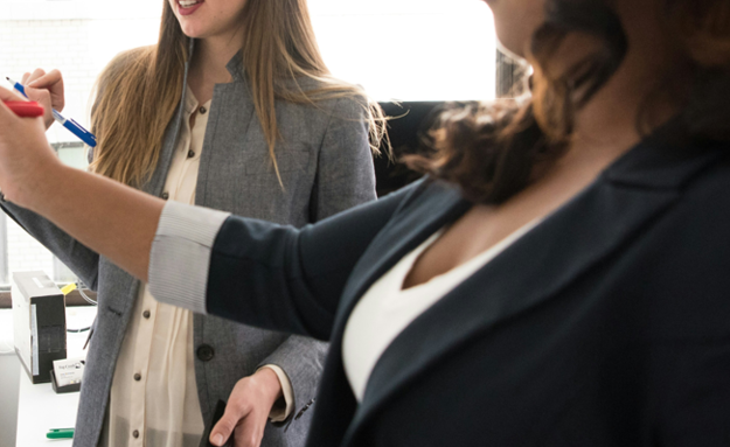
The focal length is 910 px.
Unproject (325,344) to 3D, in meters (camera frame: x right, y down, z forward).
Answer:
(-0.07, 0.21, 1.60)

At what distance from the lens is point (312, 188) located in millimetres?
1516

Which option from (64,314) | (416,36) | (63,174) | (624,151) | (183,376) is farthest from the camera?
(416,36)

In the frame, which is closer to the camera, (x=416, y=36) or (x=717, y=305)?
(x=717, y=305)

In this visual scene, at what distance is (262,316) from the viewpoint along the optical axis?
103 cm

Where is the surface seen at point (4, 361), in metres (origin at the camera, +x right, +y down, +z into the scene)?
(-1.01, 0.40, 2.47)

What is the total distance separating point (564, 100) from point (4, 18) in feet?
7.46

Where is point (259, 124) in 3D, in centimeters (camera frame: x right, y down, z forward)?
(-17, -16, 149)

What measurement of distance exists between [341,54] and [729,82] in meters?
2.44

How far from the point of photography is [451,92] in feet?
10.5

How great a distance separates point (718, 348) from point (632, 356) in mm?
53

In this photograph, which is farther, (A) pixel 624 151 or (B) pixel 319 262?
(B) pixel 319 262

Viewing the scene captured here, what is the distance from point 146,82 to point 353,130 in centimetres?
38

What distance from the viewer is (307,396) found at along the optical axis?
1467 millimetres

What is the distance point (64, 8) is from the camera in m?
2.66

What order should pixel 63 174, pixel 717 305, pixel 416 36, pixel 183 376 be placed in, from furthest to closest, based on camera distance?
pixel 416 36 → pixel 183 376 → pixel 63 174 → pixel 717 305

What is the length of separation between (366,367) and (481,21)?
8.32 feet

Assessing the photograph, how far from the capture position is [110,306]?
1476mm

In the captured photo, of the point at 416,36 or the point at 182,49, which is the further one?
the point at 416,36

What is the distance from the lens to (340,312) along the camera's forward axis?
866 millimetres

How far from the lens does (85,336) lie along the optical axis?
2384 mm

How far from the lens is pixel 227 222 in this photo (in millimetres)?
1024

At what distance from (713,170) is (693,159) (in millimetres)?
14
